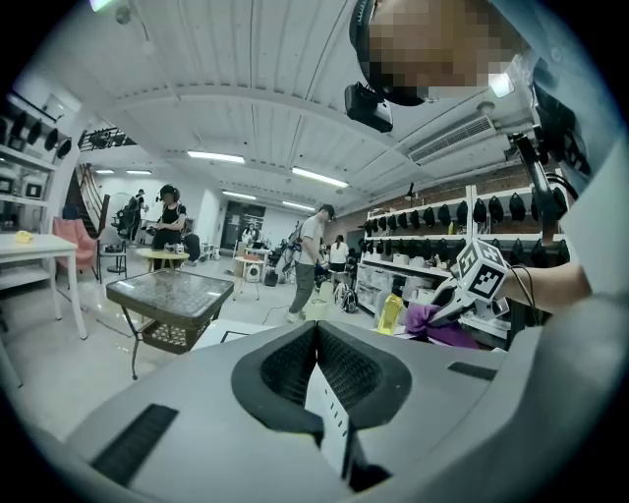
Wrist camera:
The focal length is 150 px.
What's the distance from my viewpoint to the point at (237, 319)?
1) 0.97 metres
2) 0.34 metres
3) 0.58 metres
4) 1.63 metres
4
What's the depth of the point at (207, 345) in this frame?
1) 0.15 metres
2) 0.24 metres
2
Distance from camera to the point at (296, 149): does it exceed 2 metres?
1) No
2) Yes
2
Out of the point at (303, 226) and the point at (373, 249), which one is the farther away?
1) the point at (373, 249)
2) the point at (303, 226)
1
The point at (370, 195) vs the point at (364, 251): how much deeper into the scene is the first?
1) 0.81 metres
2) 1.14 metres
2
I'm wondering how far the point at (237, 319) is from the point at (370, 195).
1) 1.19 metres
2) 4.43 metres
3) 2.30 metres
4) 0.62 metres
2
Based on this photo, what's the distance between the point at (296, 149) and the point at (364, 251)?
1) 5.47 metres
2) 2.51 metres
2
